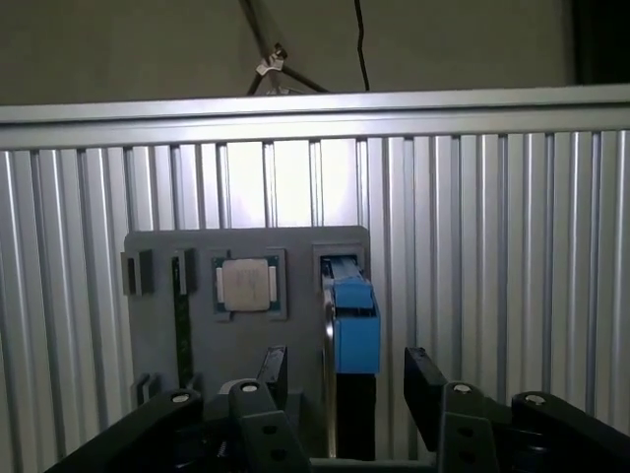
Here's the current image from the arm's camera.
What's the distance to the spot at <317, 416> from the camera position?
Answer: 33.0 centimeters
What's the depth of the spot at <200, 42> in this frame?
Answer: 103.7 centimeters
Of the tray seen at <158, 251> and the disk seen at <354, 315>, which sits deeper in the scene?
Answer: the tray
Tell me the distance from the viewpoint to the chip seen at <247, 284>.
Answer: 30.9 centimeters
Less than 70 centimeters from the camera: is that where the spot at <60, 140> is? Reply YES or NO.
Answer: YES
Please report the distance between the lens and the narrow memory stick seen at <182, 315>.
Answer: 31.4 centimeters
